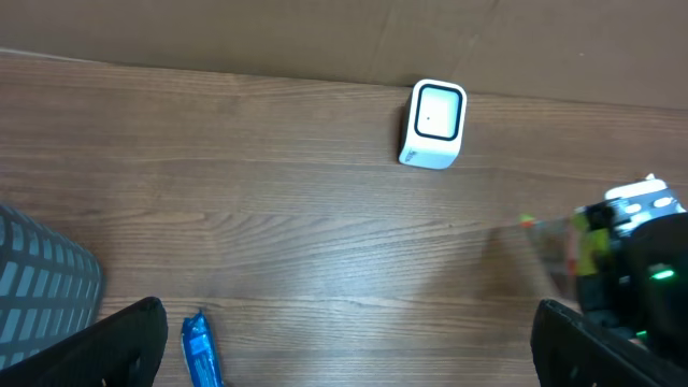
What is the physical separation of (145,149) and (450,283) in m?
0.52

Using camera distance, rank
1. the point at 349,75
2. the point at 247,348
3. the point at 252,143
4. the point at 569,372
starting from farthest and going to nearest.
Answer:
the point at 349,75
the point at 252,143
the point at 247,348
the point at 569,372

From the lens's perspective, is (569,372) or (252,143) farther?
(252,143)

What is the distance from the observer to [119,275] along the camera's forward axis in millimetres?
481

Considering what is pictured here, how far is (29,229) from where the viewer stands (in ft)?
1.03

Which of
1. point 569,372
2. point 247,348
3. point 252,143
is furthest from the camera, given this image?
point 252,143

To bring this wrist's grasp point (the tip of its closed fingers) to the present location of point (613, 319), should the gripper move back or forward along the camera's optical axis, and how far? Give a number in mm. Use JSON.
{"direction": "forward", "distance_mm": 195}

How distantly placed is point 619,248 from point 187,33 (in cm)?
61.2

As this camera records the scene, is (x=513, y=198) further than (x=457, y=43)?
Yes

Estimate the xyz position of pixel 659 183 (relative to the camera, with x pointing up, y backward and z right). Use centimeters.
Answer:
(0.9, -28.2, 25.5)

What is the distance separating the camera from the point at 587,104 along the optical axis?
0.70 meters

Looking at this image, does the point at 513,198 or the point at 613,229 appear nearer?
the point at 613,229

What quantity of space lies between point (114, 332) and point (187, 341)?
421 millimetres

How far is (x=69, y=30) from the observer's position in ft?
1.76

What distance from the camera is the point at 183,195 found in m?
0.53

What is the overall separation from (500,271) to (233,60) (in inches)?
22.27

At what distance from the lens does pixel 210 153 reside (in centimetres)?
55.7

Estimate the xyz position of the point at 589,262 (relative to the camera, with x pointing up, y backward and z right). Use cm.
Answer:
(-6.2, -31.4, 22.0)

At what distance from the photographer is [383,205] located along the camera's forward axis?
56.9cm

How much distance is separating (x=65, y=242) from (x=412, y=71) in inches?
21.97

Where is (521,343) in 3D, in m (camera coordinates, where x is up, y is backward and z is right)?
(-0.036, -0.084, 0.043)

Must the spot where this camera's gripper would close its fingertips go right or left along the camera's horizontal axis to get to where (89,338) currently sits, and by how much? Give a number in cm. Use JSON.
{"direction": "left", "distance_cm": 4.8}

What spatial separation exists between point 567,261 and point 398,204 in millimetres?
265

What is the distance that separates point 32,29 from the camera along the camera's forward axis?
53.4 cm

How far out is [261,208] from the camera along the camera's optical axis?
21.25 inches

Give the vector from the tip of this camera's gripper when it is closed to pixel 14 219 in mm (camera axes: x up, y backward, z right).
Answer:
(12, -204, -287)

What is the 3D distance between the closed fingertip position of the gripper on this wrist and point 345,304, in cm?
43.6
